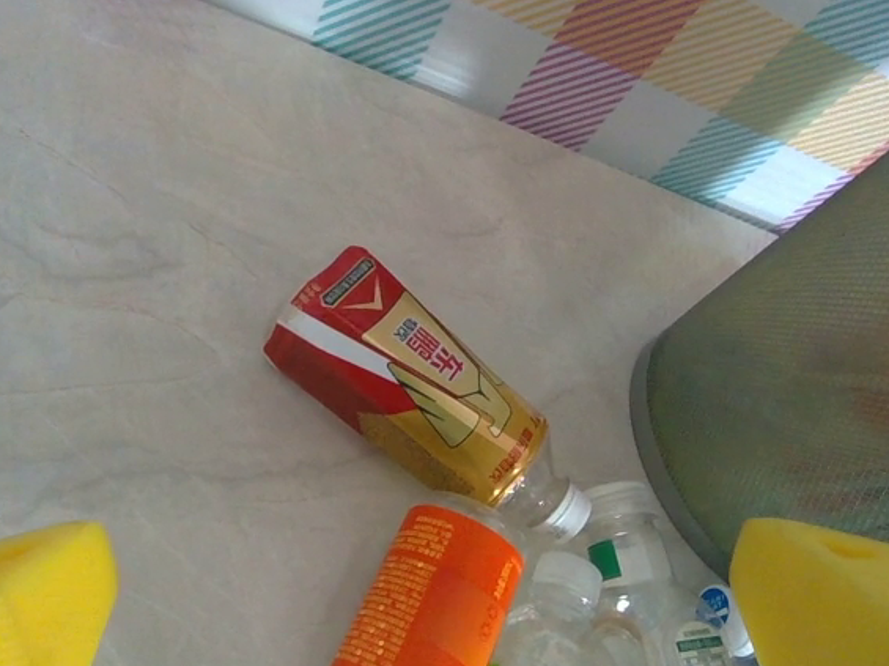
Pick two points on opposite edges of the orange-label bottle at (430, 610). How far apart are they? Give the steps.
Physical size ≈ 5.4 cm
Opposite edges: (374, 582), (495, 643)
Size in pixels = √((495 - 374)² + (643 - 582)²) = 136 px
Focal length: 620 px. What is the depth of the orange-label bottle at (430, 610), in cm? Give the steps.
Distance from the camera = focal length · physical size / size in pixels = 620 · 5.4 / 136 = 24.6 cm
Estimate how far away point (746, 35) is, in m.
0.486
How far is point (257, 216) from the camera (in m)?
0.375
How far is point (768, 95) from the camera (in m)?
0.533
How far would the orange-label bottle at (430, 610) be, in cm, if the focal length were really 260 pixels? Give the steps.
Distance from the camera = focal length · physical size / size in pixels = 260 · 5.4 / 136 = 10.3 cm
